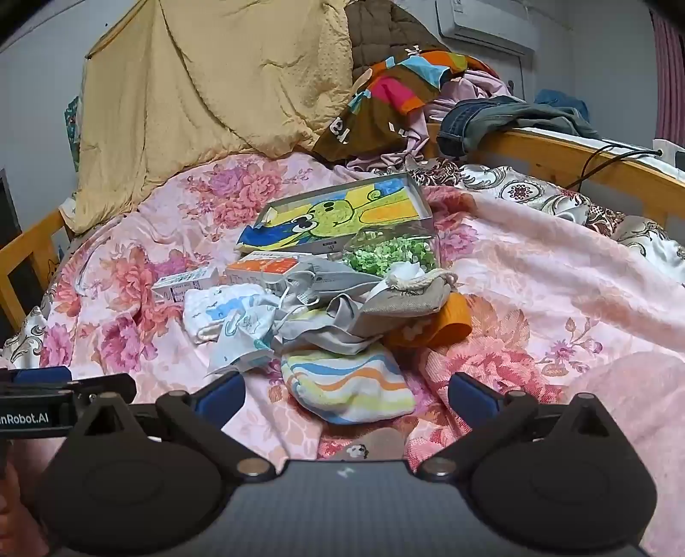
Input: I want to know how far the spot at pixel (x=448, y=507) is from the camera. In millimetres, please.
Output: Approx. 44 millimetres.
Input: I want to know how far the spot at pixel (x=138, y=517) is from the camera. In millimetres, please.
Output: Approx. 34 millimetres.
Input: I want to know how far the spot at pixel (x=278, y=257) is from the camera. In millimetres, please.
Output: Approx. 497 millimetres.
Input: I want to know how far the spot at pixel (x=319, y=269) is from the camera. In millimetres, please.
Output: Approx. 381 millimetres.
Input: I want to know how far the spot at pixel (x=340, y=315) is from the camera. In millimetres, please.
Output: Approx. 333 millimetres.
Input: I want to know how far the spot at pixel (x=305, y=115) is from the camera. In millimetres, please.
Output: Approx. 1026 millimetres.
